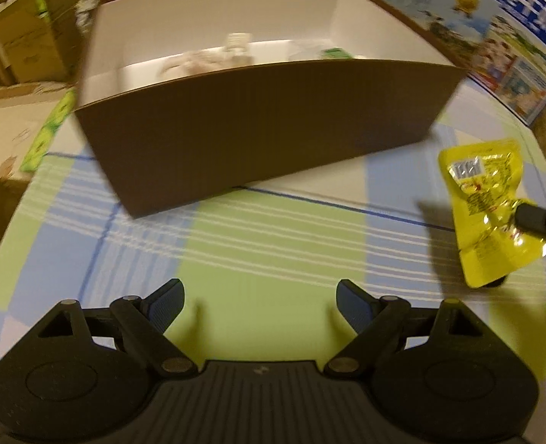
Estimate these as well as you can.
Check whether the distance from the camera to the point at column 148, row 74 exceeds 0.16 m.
Yes
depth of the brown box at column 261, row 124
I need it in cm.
The camera is 18.5 cm from the brown box at column 261, row 124.
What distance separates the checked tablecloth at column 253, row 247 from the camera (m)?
Maybe 0.223 m.
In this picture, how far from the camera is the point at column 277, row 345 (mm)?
188 mm, roughly.
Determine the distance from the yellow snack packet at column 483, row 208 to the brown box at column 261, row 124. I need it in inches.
approx 7.1 in
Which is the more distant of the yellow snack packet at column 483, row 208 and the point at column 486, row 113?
The point at column 486, row 113 is more distant.
